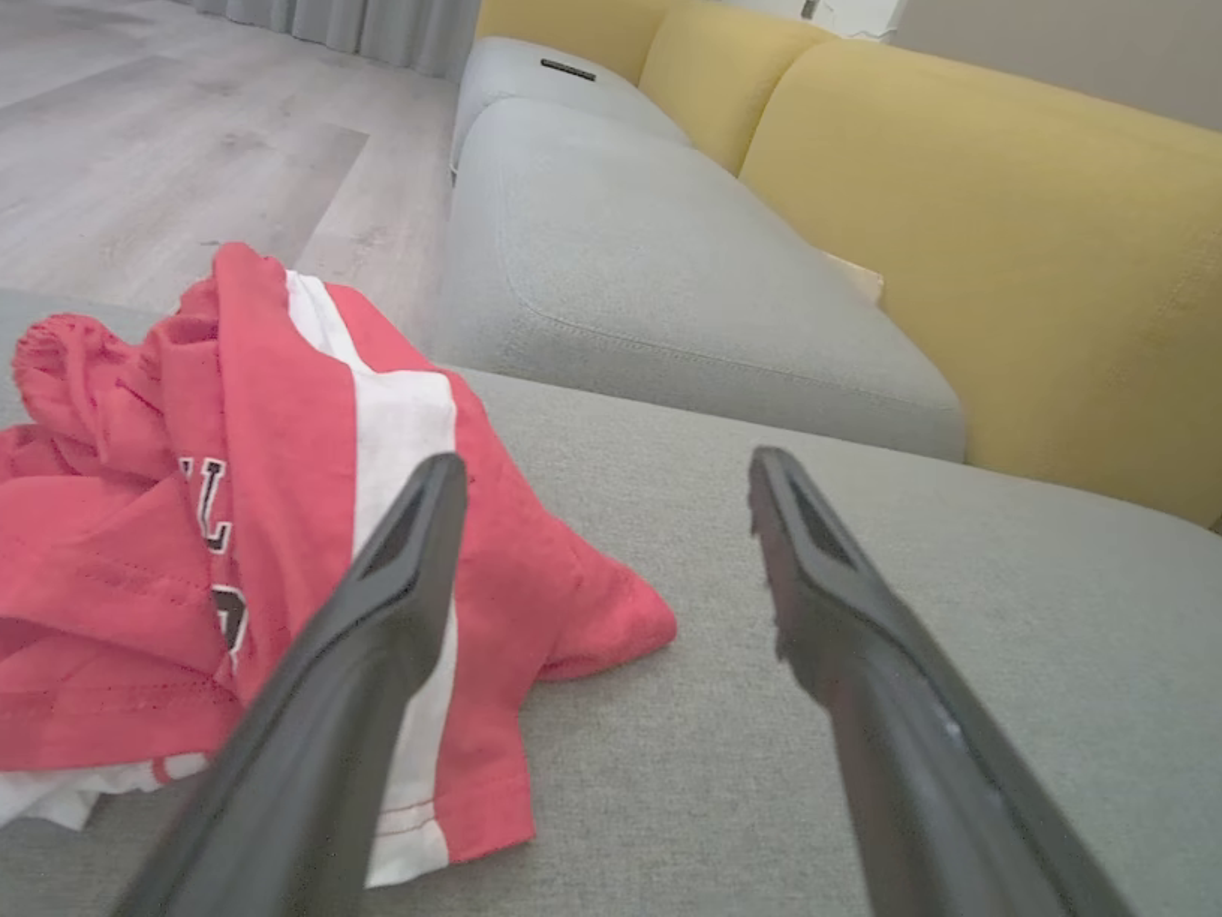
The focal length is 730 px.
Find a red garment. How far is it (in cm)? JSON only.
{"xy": [99, 555], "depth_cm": 16.8}
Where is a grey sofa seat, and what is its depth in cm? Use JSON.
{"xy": [638, 289], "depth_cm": 73.5}
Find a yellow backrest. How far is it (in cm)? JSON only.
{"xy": [1137, 274], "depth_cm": 71.3}
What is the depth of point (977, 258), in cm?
91.4
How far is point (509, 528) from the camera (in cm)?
23.7
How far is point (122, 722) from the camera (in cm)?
16.4
